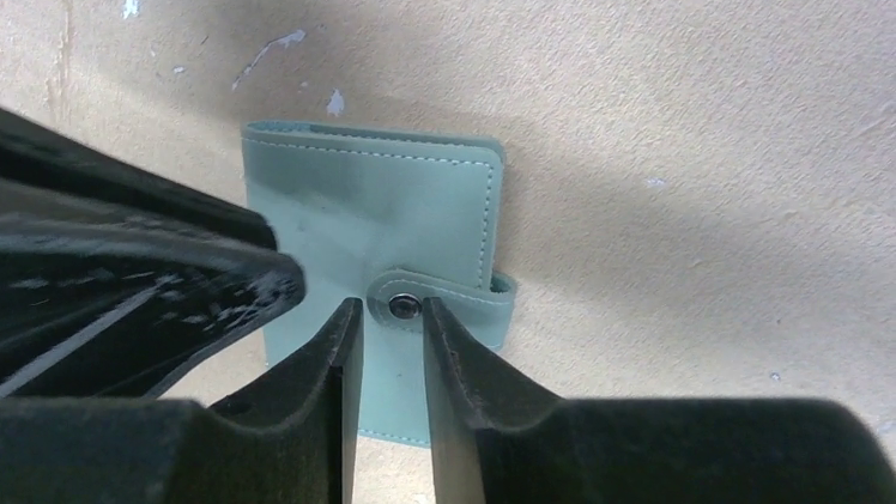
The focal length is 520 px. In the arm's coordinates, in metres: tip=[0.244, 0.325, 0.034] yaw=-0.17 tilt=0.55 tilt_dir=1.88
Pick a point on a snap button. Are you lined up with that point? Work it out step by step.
Snap button: pixel (404, 304)
Going straight down, the gripper lands at: (396, 299)
Gap right in the image ~ 0.002 m
Gap up in the image ~ -0.002 m
Image right, in the arm's axes = (cos(yaw), sin(yaw)) = (cos(-0.17), sin(-0.17)) = (0.986, -0.169)
Image up, in the arm's axes = (-sin(yaw), cos(yaw)) = (0.169, 0.986)
Move = gap right * image right + gap up * image up = 0.002 * (0.986, -0.169) + (-0.002) * (0.169, 0.986) = (0.002, -0.002) m
New position = tip + move = (0.244, 0.325) + (0.002, -0.002) = (0.246, 0.323) m
Length of the move = sqrt(0.002**2 + (-0.002)**2) = 0.003 m
Lined up (within 0.02 m)? 0.003 < 0.02, so yes
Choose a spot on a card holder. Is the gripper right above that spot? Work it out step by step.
Card holder: pixel (375, 200)
Going straight down, the gripper lands at: (396, 299)
Gap right in the image ~ -0.006 m
Gap up in the image ~ 0.029 m
Image right, in the arm's axes = (cos(yaw), sin(yaw)) = (cos(-0.17), sin(-0.17)) = (0.986, -0.169)
Image up, in the arm's axes = (-sin(yaw), cos(yaw)) = (0.169, 0.986)
Move = gap right * image right + gap up * image up = -0.006 * (0.986, -0.169) + 0.029 * (0.169, 0.986) = (-0.001, 0.030) m
New position = tip + move = (0.244, 0.325) + (-0.001, 0.030) = (0.243, 0.355) m
Length of the move = sqrt((-0.001)**2 + 0.030**2) = 0.030 m
Lined up (within 0.02 m)? 0.030 >= 0.02, so no
